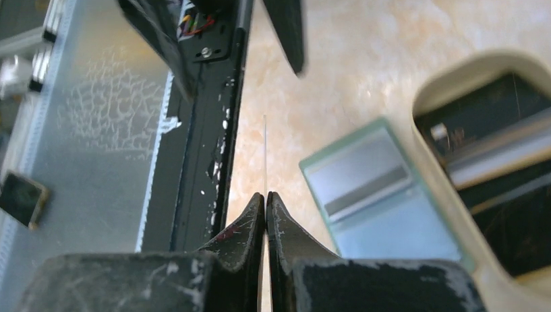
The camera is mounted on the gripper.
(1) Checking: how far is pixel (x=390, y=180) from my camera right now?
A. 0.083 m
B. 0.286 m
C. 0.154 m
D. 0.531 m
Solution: B
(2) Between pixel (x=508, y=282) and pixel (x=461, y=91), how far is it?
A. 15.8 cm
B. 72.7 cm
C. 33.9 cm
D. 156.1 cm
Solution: A
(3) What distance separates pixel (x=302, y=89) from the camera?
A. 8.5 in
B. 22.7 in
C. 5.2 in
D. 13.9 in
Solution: D
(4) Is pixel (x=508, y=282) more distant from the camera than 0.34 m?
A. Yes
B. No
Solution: B
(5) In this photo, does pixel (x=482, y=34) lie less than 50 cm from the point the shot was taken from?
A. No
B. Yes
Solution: B
